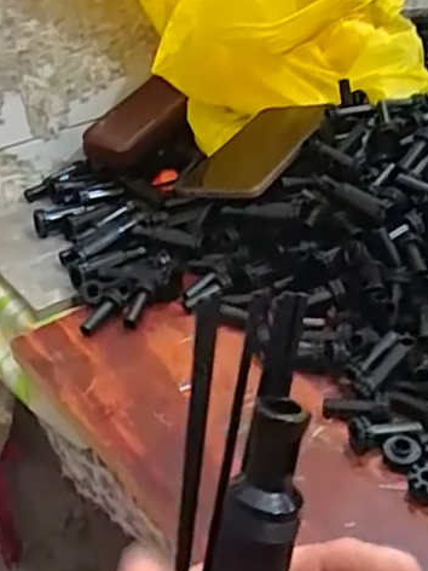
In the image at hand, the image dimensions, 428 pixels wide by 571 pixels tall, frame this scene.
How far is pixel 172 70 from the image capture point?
0.66 meters

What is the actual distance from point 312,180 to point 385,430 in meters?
0.24

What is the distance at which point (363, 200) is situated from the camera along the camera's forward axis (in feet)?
1.85

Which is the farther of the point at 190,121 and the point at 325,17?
the point at 190,121

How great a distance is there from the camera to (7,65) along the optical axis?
0.69 meters

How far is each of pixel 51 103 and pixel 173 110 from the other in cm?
12.1

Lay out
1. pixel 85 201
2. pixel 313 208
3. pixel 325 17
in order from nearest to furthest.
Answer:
pixel 325 17, pixel 313 208, pixel 85 201

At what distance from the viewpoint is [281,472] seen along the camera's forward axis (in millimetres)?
185

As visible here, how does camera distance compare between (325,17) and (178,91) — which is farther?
(178,91)

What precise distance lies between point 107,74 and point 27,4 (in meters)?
0.11

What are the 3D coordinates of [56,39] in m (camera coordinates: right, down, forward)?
(-0.150, -0.235, 0.707)

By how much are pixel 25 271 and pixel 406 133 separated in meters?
0.33

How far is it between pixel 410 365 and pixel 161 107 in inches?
15.09

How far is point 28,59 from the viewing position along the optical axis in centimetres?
70.0

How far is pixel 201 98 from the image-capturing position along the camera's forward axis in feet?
2.34

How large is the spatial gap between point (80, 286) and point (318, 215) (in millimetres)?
186

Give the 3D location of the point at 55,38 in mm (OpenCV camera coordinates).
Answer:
(-151, -236, 706)

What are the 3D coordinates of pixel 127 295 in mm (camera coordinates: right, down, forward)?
(-63, 7, 558)

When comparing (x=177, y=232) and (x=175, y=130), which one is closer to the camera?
(x=177, y=232)

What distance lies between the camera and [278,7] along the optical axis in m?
0.56

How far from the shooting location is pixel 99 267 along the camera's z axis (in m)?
0.60

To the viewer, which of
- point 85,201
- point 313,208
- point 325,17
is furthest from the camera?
point 85,201

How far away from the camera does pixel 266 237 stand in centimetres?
57.7
